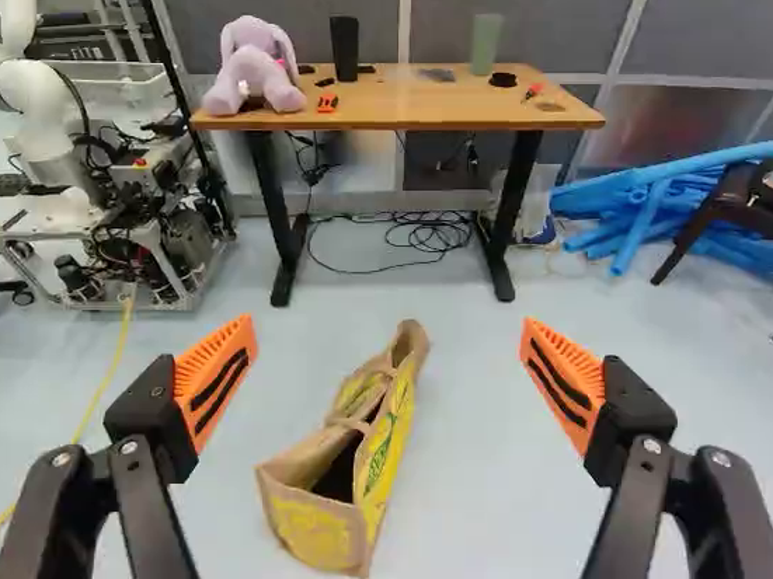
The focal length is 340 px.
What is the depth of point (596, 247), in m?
1.490
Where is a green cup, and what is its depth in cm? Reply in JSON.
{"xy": [487, 42], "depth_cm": 113.6}
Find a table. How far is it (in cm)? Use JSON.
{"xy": [417, 112], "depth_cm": 86.7}
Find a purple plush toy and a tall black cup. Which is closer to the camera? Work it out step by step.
Purple plush toy: at (251, 63), depth ≈ 79.6 cm
Tall black cup: at (344, 46), depth ≈ 99.4 cm
Compare the depths: 79.6 < 99.4
Closer: purple plush toy
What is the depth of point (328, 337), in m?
1.175
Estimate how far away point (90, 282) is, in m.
1.165
